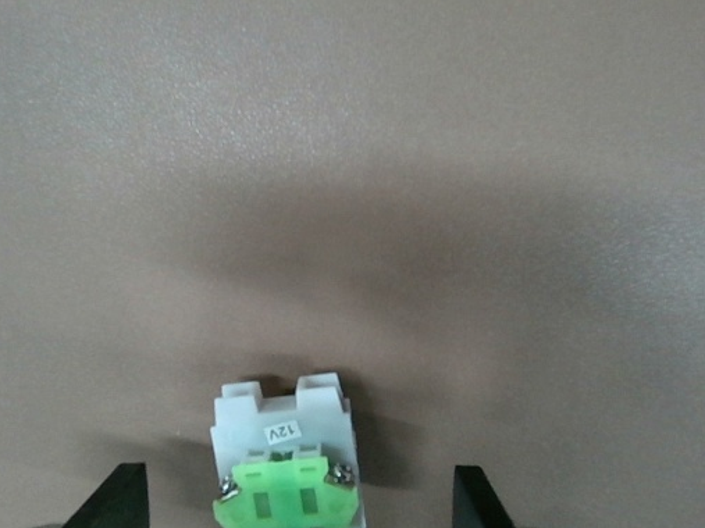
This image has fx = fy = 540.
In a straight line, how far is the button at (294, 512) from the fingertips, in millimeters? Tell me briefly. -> Approximately 28 mm.
